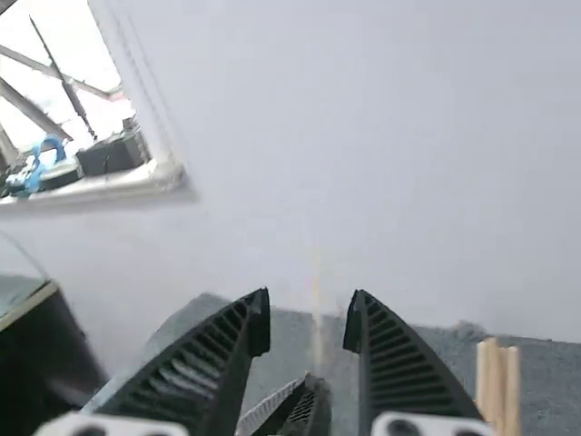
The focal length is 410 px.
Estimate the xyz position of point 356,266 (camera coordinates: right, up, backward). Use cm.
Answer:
(7.7, -6.5, -55.3)

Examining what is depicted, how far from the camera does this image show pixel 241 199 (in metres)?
0.592

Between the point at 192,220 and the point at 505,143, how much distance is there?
474 millimetres

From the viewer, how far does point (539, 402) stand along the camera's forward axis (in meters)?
0.414

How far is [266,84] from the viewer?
1.553 ft

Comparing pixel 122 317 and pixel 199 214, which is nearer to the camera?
pixel 199 214

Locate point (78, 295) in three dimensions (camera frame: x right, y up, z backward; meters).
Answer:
(-0.573, -0.200, -1.066)

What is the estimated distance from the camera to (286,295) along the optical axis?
0.658 meters

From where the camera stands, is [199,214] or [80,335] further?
[80,335]

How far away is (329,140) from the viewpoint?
470 mm

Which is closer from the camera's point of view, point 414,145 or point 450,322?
point 414,145

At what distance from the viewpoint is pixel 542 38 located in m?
0.327

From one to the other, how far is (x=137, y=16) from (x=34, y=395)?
1.248 meters

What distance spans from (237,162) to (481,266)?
0.332m

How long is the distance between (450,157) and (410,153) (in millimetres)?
40

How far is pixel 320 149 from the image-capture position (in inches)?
19.02

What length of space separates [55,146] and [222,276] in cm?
52.4

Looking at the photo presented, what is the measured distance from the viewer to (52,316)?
1.171 meters

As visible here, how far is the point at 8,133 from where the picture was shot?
117.8cm

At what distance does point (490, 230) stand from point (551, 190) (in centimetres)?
7.2

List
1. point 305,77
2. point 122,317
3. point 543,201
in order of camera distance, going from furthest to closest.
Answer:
point 122,317, point 305,77, point 543,201

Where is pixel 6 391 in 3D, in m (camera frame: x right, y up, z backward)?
(-0.868, -0.511, -1.204)

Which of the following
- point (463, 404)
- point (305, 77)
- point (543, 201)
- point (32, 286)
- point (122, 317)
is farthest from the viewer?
point (32, 286)
